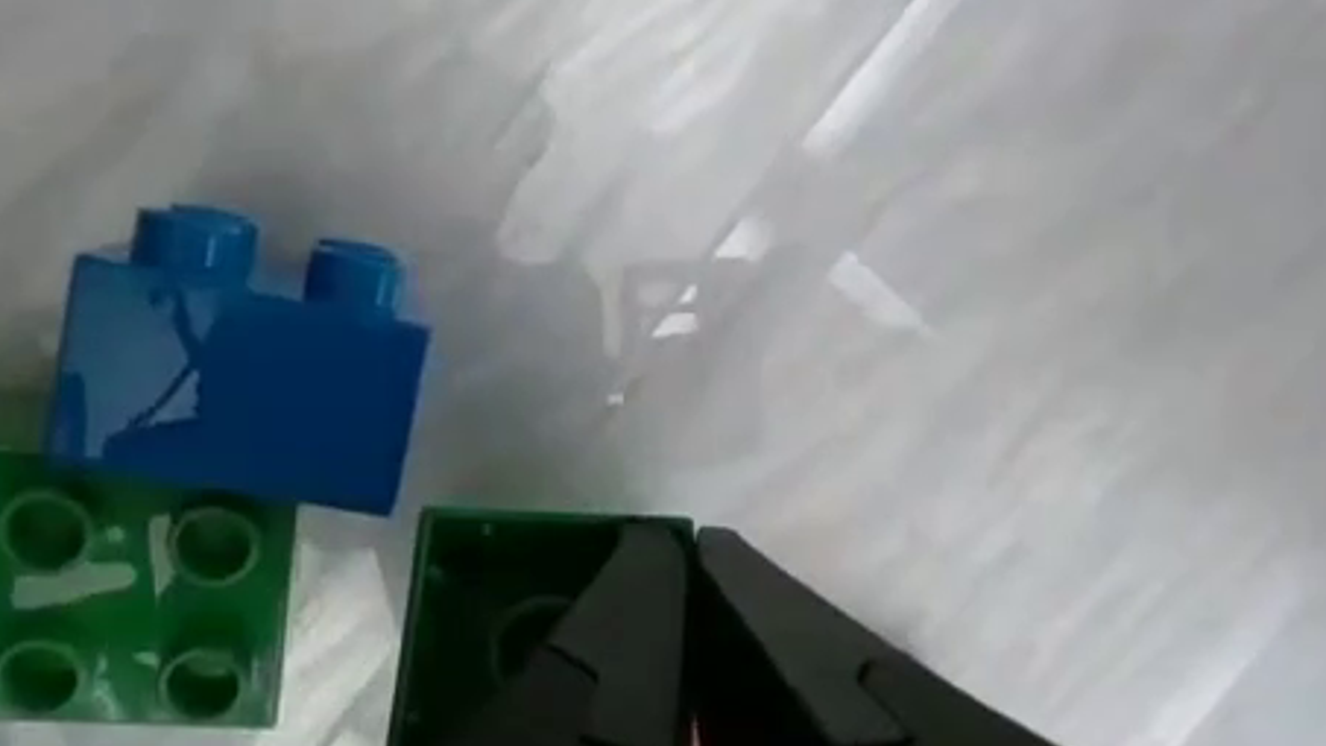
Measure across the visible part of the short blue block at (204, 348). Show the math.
Real span ≈ 3.1 cm
Edge pixels: (65, 324), (420, 387)
Apparent span = √((420 − 65)² + (387 − 324)²) = 361 px
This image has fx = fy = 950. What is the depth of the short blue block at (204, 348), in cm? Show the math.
Depth = focal length × real span ÷ apparent span = 950 × 3.1 ÷ 361 = 8.2 cm
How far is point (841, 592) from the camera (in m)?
0.14
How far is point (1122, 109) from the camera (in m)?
0.13
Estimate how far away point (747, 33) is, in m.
0.12
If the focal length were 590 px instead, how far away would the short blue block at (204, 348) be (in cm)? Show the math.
Depth = focal length × real span ÷ apparent span = 590 × 3.1 ÷ 361 = 5.1 cm
